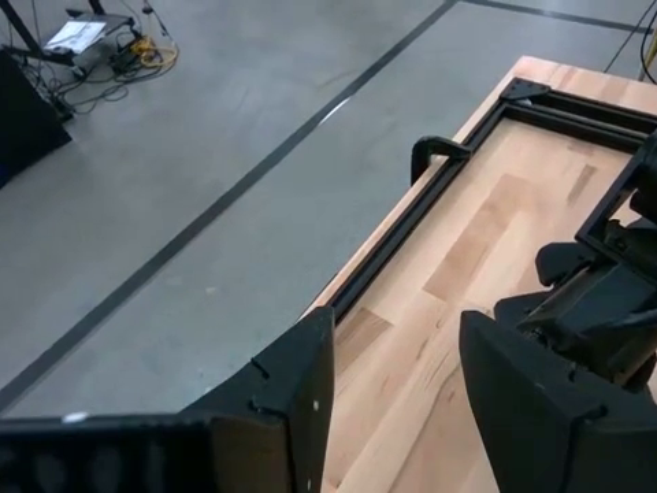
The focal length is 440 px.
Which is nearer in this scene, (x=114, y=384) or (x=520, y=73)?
(x=520, y=73)

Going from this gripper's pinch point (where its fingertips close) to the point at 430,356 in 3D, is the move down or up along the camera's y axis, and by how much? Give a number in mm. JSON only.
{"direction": "down", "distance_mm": 93}

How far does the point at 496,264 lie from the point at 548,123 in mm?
275

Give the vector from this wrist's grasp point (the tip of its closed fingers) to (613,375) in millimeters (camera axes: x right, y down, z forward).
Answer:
(119, 42, 93)

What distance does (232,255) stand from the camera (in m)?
1.764

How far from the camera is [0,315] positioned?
1.766 m

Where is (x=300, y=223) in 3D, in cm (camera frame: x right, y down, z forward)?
(-11.0, -9.1, 181.1)

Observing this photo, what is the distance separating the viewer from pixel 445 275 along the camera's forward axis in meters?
0.504

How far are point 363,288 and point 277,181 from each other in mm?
1561

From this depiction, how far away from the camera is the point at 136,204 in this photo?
2059 mm

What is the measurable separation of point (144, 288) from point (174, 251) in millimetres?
188

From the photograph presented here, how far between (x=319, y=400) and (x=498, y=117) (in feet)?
2.181

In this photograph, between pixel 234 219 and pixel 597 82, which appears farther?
pixel 234 219

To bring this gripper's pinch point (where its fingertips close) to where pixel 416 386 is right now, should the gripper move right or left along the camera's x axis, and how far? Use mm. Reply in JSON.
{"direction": "right", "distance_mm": 69}

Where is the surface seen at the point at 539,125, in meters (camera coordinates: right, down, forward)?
(0.316, -0.181, 0.638)

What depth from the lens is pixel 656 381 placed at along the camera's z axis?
389 mm

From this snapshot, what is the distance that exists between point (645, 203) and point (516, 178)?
0.377m

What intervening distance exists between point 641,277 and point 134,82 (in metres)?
3.095

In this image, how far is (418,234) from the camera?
1.795 ft

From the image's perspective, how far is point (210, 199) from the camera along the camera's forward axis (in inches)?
78.91

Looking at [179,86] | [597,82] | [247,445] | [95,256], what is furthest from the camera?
[179,86]

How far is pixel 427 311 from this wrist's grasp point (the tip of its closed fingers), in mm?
384

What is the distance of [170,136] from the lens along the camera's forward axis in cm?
237.8

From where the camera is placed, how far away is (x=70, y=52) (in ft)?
9.289

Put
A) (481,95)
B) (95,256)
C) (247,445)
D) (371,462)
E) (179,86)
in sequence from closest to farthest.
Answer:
(247,445) < (371,462) < (95,256) < (481,95) < (179,86)

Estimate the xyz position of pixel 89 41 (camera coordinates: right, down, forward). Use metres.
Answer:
(-1.486, -1.279, 2.876)

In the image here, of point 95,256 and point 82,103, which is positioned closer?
point 95,256
